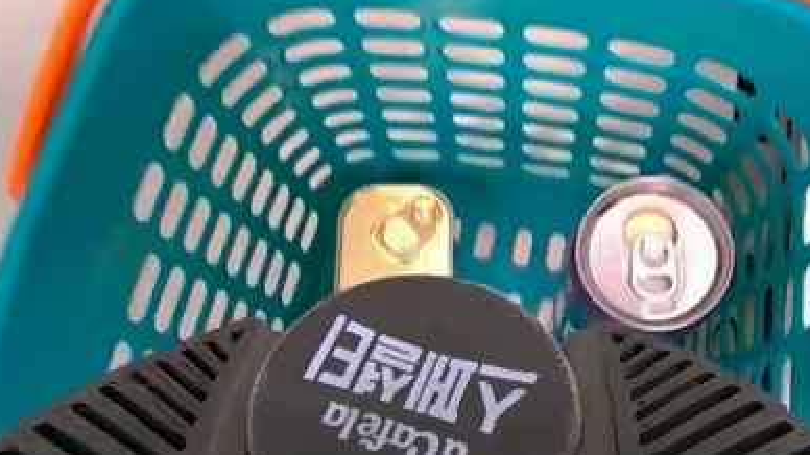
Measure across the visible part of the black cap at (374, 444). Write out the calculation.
Actual size ≈ 3.8 cm
Endpoints: (249, 444), (577, 444)
Apparent size = 577 − 249 = 328 px
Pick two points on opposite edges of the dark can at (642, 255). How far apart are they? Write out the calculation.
Actual size ≈ 5.6 cm
Endpoints: (569, 254), (732, 258)
Apparent size = √((732 − 569)² + (258 − 254)²) = 163 px
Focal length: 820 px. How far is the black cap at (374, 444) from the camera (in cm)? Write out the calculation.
Depth = focal length × actual size ÷ apparent size = 820 × 3.8 ÷ 328 = 9.5 cm
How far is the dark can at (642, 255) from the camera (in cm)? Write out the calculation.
Depth = focal length × actual size ÷ apparent size = 820 × 5.6 ÷ 163 = 28.2 cm
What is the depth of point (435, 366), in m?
0.100
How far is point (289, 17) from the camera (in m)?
0.320
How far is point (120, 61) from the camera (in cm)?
26.4
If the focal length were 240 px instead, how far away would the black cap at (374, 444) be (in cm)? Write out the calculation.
Depth = focal length × actual size ÷ apparent size = 240 × 3.8 ÷ 328 = 2.8 cm
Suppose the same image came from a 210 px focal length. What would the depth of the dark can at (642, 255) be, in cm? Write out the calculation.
Depth = focal length × actual size ÷ apparent size = 210 × 5.6 ÷ 163 = 7.2 cm
